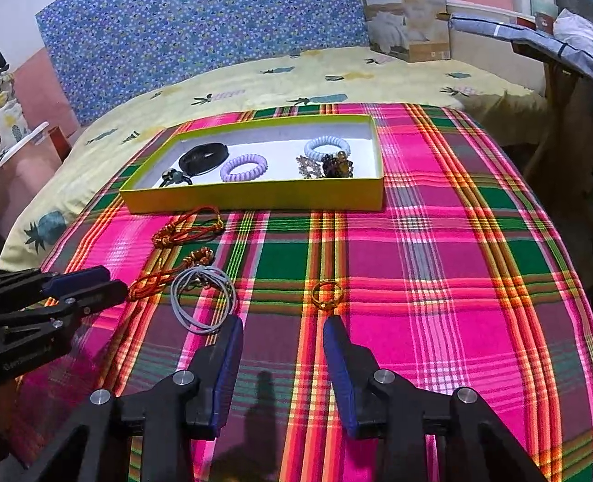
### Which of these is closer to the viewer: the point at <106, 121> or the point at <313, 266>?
the point at <313, 266>

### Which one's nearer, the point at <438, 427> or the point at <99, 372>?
the point at <438, 427>

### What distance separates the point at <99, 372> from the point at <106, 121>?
1.348 m

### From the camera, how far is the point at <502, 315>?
0.149 m

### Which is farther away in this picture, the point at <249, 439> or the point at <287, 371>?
the point at <287, 371>

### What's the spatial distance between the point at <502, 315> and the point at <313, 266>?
0.143 m

